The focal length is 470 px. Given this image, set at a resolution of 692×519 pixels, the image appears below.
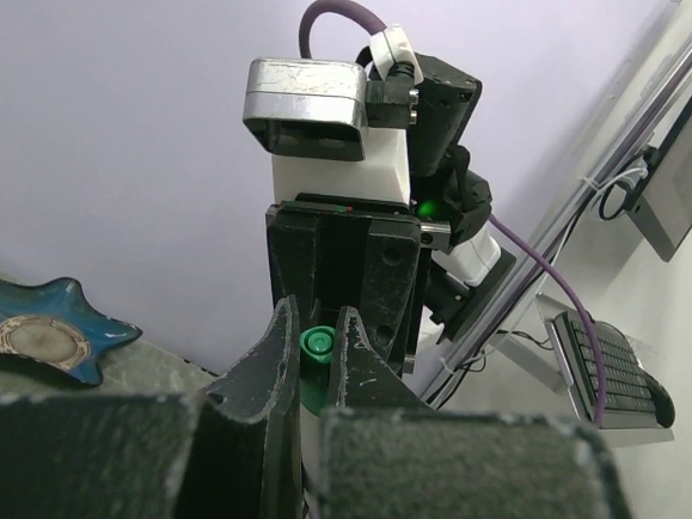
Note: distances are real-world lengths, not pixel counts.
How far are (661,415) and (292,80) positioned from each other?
2.941ft

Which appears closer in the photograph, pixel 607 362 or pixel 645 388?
pixel 607 362

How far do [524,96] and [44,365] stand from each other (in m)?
0.730

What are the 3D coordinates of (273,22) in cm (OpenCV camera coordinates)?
(-9.8, -32.1, 62.9)

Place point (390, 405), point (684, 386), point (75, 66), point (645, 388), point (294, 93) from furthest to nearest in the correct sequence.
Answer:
point (684, 386)
point (645, 388)
point (75, 66)
point (294, 93)
point (390, 405)

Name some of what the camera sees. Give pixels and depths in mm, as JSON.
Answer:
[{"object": "green plastic pen cap", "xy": [316, 348], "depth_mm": 108}]

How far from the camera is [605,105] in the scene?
71.3cm

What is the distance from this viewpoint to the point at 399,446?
33 millimetres

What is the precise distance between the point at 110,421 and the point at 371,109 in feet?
0.490

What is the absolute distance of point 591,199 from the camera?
2.173 ft

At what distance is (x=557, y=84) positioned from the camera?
0.697m

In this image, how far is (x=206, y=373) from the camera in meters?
0.707

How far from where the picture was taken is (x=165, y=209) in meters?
0.694

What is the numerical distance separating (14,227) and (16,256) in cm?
4.5

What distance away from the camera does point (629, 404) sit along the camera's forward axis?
649 millimetres

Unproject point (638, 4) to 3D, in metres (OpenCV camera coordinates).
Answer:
(0.425, -0.371, 0.672)

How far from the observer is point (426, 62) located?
0.763ft

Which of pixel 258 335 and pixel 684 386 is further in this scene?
pixel 684 386
